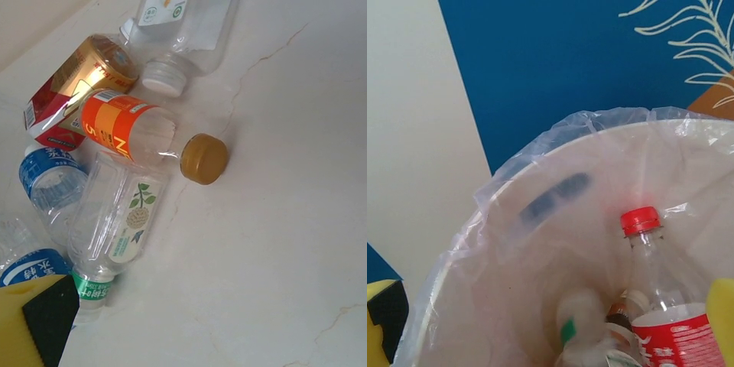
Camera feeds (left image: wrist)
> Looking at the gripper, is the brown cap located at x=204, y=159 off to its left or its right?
left
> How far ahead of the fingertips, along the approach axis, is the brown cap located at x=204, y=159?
~0.148 m
